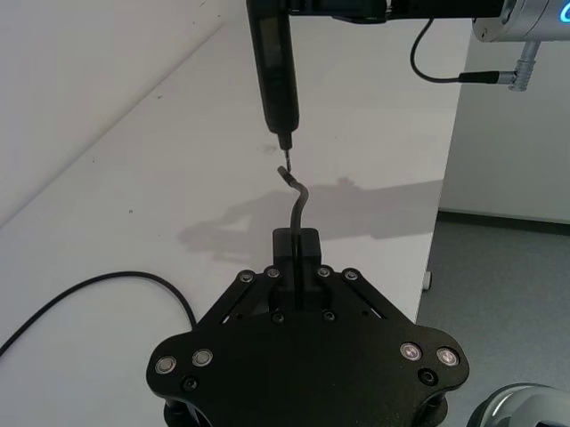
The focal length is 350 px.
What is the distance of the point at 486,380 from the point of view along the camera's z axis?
0.862m

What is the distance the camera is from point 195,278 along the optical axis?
33.8cm

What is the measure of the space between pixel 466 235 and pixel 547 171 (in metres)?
0.298

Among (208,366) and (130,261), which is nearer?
(208,366)

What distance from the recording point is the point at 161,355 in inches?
3.89

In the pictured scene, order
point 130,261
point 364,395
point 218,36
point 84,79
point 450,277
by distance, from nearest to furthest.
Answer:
point 364,395, point 130,261, point 84,79, point 218,36, point 450,277

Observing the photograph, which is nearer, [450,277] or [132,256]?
[132,256]

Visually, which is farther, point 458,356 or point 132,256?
point 132,256

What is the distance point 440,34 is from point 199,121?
1.419ft

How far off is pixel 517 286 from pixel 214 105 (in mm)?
998

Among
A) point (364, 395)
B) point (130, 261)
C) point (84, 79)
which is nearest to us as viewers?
point (364, 395)

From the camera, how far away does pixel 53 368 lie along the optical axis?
29.7cm

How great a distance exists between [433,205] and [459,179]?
2.881 feet

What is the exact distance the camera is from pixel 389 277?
305mm

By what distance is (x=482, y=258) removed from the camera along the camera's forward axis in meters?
1.103

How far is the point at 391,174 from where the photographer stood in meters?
0.390

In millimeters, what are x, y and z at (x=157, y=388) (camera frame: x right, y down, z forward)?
(-33, 45, 91)

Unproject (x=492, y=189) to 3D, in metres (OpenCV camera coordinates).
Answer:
(0.662, -0.080, 1.102)

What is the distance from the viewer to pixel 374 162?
1.340 ft

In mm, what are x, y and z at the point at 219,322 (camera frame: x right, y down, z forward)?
(-23, 38, 123)

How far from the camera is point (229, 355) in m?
0.099

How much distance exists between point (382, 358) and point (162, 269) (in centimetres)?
29.6

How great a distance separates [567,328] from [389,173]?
0.896 m
